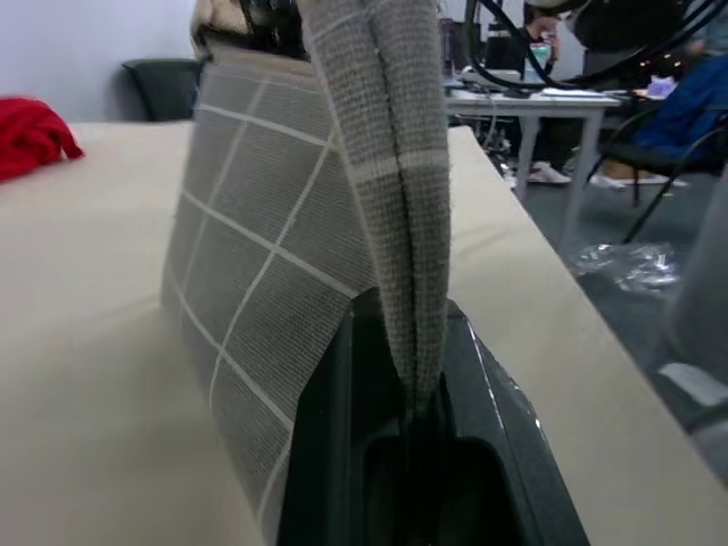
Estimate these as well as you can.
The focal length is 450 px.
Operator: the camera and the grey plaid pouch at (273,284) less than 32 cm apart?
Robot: Yes.
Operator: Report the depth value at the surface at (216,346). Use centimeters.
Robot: ~15 cm.
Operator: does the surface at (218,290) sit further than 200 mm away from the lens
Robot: No.
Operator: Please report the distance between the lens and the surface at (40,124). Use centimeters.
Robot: ~49 cm.
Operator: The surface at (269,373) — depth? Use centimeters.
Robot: ~12 cm.
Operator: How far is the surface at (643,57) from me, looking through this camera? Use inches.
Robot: ~11 in.
